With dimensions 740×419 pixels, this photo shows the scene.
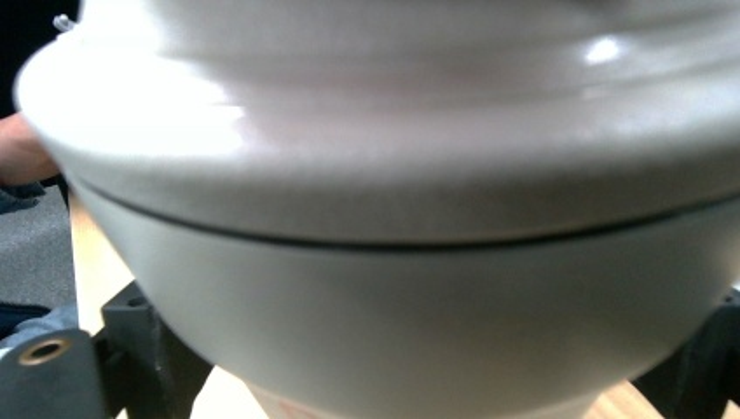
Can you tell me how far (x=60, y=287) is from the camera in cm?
113.1

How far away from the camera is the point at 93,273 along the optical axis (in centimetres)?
29.8

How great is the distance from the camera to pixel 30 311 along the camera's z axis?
367 millimetres

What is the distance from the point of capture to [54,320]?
1.150 feet

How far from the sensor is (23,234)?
1353 mm
